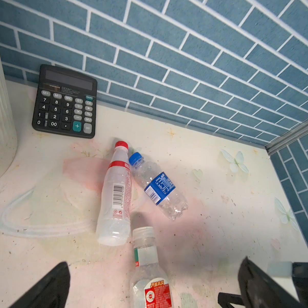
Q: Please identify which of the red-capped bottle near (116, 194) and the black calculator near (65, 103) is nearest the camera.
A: The red-capped bottle is in front.
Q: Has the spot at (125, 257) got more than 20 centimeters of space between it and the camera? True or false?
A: True.
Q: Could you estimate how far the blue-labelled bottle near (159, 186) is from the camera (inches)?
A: About 13.7 inches.
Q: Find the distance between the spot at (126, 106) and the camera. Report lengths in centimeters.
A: 52.6 centimeters.
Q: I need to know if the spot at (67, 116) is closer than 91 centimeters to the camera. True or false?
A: True.
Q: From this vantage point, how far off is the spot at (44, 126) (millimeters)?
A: It's 353 millimeters away.
